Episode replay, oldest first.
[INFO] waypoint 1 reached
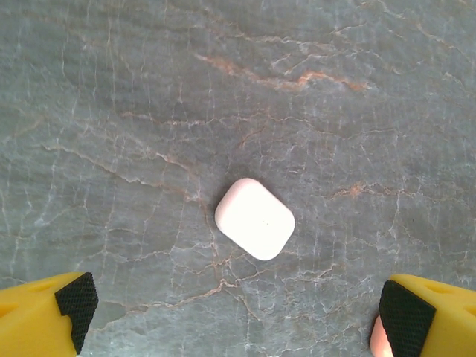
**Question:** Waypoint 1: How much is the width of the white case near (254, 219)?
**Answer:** About 2.3 inches.

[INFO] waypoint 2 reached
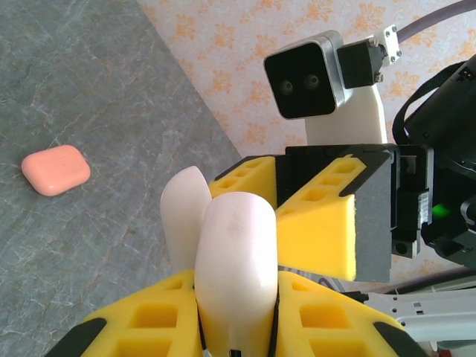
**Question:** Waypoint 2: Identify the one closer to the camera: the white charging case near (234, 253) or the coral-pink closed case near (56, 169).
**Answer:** The white charging case.

